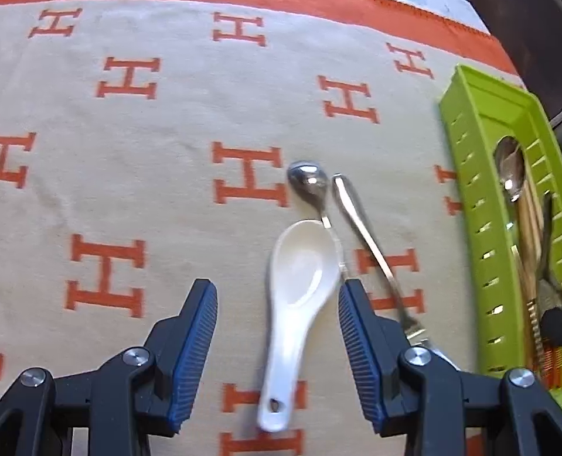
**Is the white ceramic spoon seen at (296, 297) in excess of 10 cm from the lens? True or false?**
True

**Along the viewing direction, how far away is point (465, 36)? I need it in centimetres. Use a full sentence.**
The distance between the camera and point (465, 36) comes out to 38.0 cm.

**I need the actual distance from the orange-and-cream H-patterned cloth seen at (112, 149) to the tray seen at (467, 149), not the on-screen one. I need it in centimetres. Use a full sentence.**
Measured in 3D, the distance from the orange-and-cream H-patterned cloth seen at (112, 149) to the tray seen at (467, 149) is 26.5 cm.

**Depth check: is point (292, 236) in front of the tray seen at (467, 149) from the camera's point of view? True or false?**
True

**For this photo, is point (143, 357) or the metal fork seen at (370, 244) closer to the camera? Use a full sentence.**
Between the metal fork seen at (370, 244) and point (143, 357), the nearer to the camera turns out to be point (143, 357).

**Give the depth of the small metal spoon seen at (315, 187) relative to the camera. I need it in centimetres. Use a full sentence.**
Measured from the camera, the small metal spoon seen at (315, 187) is 23.4 cm away.

